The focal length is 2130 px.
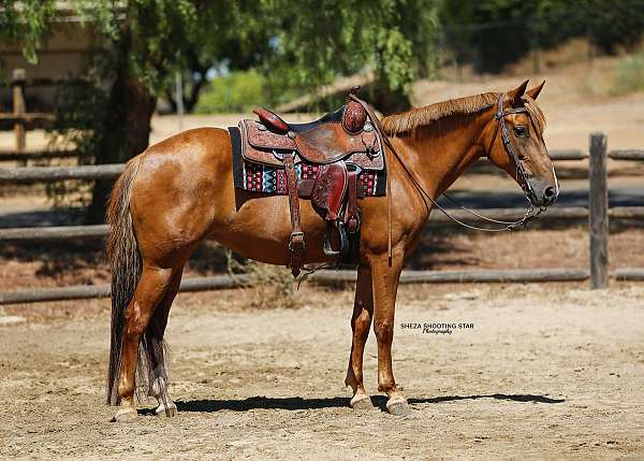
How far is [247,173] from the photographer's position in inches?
490

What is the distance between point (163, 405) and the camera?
41.4 feet

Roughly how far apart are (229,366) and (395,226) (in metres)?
3.52

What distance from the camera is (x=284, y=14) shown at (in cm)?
2489

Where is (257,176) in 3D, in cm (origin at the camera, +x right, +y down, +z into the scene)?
(-38, -32, 1249)

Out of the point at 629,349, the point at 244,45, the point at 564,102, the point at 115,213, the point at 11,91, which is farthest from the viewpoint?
the point at 564,102

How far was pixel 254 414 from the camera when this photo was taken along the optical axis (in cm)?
1276

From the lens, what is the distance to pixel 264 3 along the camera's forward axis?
23.2 m

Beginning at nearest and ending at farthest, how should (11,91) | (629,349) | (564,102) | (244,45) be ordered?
(629,349) → (244,45) → (11,91) → (564,102)

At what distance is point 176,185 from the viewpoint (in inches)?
481

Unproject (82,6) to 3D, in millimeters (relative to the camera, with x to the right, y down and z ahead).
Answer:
(-2488, -2316, 22062)

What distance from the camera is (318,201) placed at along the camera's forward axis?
12.5 m

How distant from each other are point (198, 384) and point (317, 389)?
3.16 ft

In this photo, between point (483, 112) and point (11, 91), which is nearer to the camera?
point (483, 112)

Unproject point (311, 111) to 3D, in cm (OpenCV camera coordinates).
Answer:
(-13, -148, 2634)

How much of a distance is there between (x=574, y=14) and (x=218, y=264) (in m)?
48.2

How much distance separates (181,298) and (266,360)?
18.6 ft

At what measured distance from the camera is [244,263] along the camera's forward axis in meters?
23.7

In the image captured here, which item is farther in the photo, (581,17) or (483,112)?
(581,17)

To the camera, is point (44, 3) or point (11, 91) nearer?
point (44, 3)

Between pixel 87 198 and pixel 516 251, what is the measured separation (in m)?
6.20

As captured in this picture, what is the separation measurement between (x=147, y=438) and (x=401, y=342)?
633cm

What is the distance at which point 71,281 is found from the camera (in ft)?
74.7
